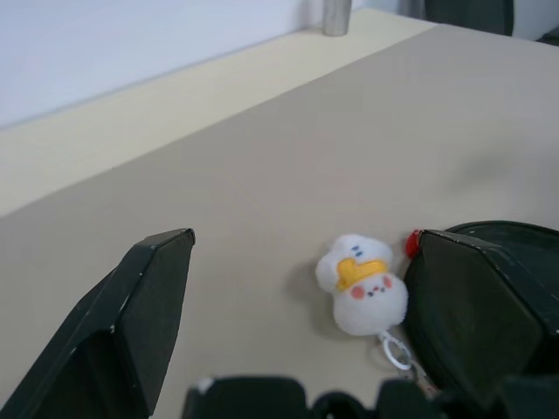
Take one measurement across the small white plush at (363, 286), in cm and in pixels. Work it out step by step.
Physical size ≈ 6.9 cm
Endpoints: (341, 236), (383, 332)
Size in the image = √((383 - 341)² + (332 - 236)²) = 105 px
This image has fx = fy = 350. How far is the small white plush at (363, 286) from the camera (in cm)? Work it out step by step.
Distance from the camera = focal length · physical size / size in the image = 350 · 6.9 / 105 = 23.0 cm
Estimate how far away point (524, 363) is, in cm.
6.1
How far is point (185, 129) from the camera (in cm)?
40.4
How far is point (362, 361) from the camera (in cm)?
21.1
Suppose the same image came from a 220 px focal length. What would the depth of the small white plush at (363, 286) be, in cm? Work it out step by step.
Distance from the camera = focal length · physical size / size in the image = 220 · 6.9 / 105 = 14.5 cm
